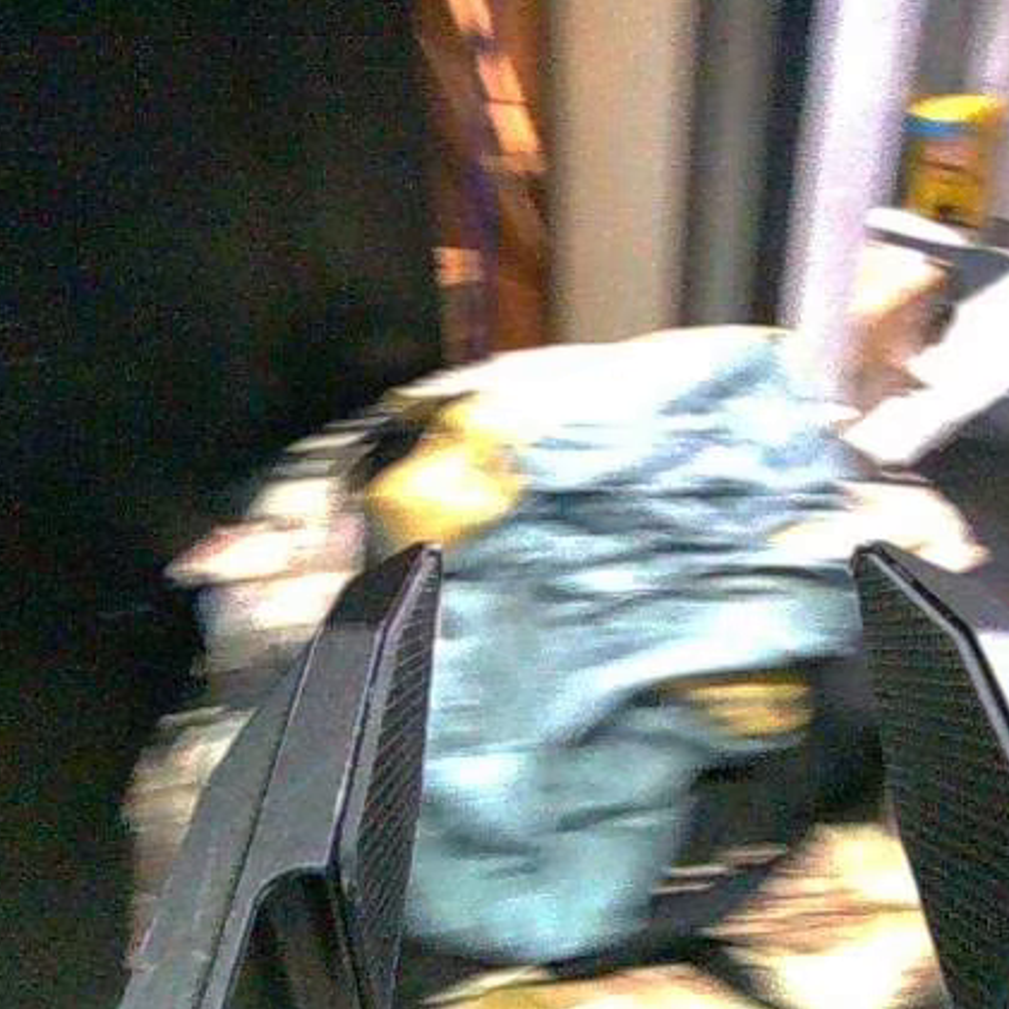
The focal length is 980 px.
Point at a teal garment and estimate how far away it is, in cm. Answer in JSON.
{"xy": [633, 576], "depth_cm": 34.6}
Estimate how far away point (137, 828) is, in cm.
35.5
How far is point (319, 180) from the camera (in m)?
0.456
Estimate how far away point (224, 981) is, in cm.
6.2
